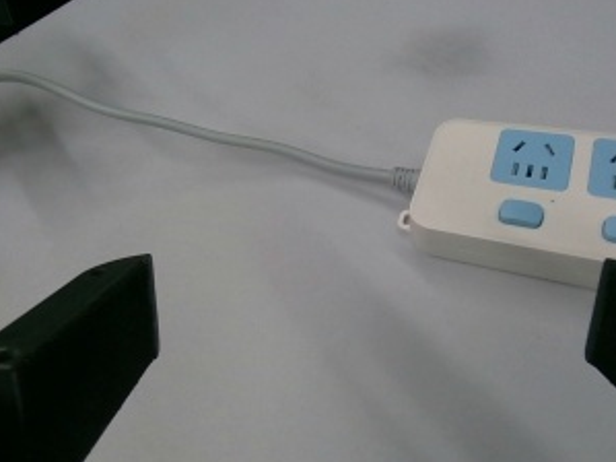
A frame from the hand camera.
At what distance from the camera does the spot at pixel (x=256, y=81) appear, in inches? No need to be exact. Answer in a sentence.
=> The camera is separated from the spot at pixel (x=256, y=81) by 14 inches.
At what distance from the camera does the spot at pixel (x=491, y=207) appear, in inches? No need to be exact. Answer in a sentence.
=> The camera is separated from the spot at pixel (x=491, y=207) by 8 inches.
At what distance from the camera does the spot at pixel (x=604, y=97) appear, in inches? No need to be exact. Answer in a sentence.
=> The camera is separated from the spot at pixel (x=604, y=97) by 10 inches.
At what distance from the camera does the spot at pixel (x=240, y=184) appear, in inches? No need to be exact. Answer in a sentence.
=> The camera is separated from the spot at pixel (x=240, y=184) by 12 inches.
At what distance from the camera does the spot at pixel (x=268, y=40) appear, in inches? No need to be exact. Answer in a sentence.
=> The camera is separated from the spot at pixel (x=268, y=40) by 15 inches.
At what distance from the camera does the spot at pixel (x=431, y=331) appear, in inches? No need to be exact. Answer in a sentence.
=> The camera is separated from the spot at pixel (x=431, y=331) by 8 inches.
